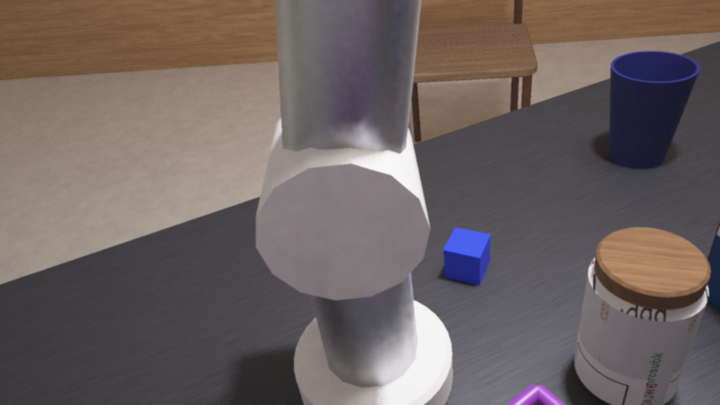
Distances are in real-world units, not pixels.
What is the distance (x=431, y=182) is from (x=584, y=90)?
0.312m

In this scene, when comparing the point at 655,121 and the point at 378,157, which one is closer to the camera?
the point at 378,157

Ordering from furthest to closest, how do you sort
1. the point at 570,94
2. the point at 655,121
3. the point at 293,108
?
1. the point at 570,94
2. the point at 655,121
3. the point at 293,108

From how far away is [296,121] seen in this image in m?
0.274

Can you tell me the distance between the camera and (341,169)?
0.863ft

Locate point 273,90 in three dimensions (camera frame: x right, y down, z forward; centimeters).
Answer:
(-45.6, -59.2, 286.9)

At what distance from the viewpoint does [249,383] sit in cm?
44.6

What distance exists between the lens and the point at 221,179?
86.56 inches

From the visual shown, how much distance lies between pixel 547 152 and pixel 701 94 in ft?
0.838

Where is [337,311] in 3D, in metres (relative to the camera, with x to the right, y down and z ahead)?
(-0.014, 0.069, 0.346)

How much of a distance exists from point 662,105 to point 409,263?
408 millimetres

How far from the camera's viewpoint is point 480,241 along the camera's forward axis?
50.1 centimetres

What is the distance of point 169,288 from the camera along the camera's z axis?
21.78 inches

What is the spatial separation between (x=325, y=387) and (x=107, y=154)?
2430mm

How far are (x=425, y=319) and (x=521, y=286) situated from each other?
4.54 inches

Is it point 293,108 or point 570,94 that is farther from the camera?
point 570,94

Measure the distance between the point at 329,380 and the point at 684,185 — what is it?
0.441 meters

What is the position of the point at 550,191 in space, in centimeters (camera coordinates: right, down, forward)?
(21.1, -1.2, 60.4)

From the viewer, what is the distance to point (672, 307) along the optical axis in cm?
32.3

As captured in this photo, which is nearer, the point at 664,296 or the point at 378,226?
the point at 378,226

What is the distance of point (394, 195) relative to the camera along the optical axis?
10.74 inches

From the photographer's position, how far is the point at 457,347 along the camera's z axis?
44.9 centimetres

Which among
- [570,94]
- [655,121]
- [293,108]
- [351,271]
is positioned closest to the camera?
[293,108]
